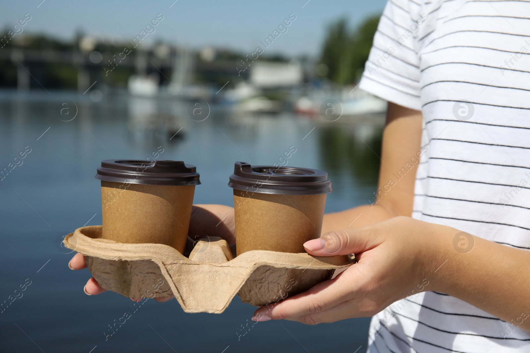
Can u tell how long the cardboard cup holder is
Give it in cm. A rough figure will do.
Estimated 23 cm.
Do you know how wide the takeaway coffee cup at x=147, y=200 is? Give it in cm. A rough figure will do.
I'd estimate 8 cm.
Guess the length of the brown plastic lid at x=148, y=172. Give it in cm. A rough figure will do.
close to 8 cm
